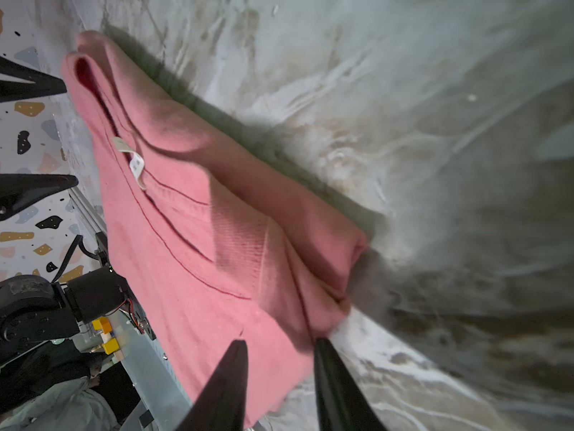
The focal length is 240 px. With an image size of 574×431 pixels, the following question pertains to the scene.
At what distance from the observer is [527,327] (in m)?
0.07

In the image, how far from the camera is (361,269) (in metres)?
0.10

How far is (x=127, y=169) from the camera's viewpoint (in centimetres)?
18.7

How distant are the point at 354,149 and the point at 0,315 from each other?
0.40 m

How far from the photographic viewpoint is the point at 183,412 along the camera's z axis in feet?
1.22

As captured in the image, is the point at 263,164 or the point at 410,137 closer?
the point at 410,137

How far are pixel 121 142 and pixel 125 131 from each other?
1.3 cm

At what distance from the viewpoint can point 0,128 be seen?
419 millimetres

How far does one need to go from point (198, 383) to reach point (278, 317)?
0.606ft

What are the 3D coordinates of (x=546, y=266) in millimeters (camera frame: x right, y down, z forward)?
(68, 13, 65)

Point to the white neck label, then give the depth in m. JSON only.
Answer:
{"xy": [136, 164], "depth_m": 0.164}

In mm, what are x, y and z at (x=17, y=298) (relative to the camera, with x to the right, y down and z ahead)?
(-311, 89, 270)

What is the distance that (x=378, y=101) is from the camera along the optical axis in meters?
0.08

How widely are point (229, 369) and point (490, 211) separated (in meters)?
0.09

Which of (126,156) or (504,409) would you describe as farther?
(126,156)

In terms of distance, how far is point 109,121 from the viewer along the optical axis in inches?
7.04

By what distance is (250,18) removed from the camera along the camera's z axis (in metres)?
0.10

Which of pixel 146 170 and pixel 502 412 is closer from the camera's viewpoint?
pixel 502 412
